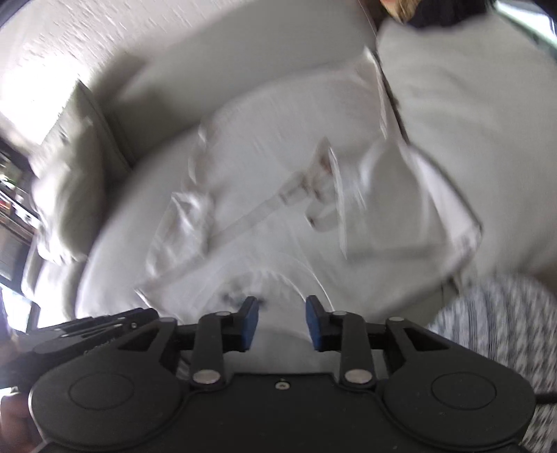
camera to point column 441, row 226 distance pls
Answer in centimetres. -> The camera is 21.8 cm from point column 441, row 226.
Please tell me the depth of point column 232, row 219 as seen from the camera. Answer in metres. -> Roughly 0.356 m from the viewpoint.
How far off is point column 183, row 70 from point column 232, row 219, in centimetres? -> Approximately 52.4 cm.
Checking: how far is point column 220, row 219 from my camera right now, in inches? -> The depth is 14.6 in.
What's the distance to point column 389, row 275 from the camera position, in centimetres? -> 22.0 cm or so.
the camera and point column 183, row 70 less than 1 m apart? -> Yes
